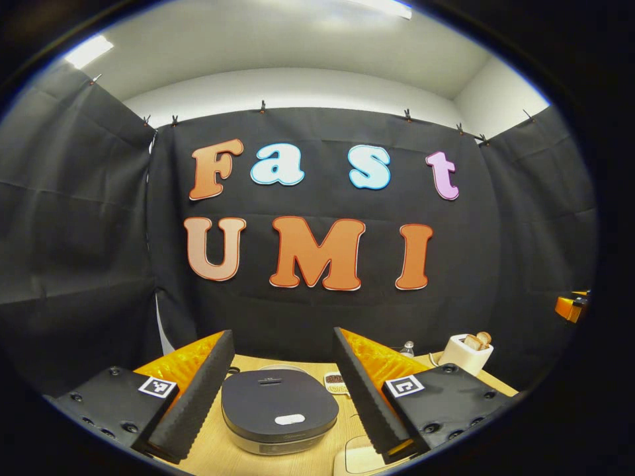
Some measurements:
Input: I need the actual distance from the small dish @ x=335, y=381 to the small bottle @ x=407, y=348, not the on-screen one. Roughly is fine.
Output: 27 centimetres
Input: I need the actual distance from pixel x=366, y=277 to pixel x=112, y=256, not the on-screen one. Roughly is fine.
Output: 105 centimetres
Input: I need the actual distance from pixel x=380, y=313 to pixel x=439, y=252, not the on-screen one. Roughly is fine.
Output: 39 centimetres
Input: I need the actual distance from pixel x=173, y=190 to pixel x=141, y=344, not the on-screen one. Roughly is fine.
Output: 90 centimetres
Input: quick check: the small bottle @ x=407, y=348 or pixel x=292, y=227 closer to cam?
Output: The small bottle @ x=407, y=348
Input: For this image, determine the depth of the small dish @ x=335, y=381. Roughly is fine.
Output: 57 centimetres
